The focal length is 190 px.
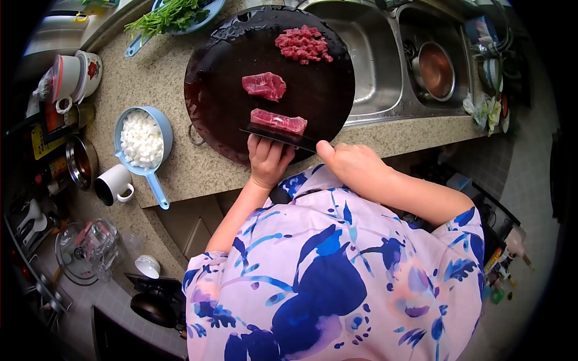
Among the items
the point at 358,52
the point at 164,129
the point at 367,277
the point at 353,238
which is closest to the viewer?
the point at 367,277

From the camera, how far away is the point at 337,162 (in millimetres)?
280

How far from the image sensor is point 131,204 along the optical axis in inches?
19.09

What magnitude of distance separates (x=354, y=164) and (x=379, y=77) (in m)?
0.48

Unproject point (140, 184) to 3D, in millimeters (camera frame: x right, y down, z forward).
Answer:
(-447, 24, 458)

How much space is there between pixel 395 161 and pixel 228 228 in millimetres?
2199

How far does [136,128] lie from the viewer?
326mm

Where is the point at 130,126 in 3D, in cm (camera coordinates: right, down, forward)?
(-36.8, -12.2, 32.4)

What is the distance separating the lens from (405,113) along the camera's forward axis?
46.2cm

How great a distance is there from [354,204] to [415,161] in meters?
1.90

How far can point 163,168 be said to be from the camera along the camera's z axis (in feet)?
1.47

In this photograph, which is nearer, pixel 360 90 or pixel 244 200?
pixel 244 200

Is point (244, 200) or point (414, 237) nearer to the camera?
point (414, 237)

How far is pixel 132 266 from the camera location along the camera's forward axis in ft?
2.05

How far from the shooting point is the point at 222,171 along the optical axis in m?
0.46

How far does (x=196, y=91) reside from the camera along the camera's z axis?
1.101 ft

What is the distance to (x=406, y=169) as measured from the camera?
1817 millimetres

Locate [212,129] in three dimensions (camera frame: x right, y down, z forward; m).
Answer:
(-0.152, -0.103, 0.377)

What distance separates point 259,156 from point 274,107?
116 mm

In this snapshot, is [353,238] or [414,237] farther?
[414,237]

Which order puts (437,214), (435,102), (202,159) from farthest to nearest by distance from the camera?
(435,102), (202,159), (437,214)

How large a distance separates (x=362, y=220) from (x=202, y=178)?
40.9 centimetres

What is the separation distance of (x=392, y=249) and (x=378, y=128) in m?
0.38
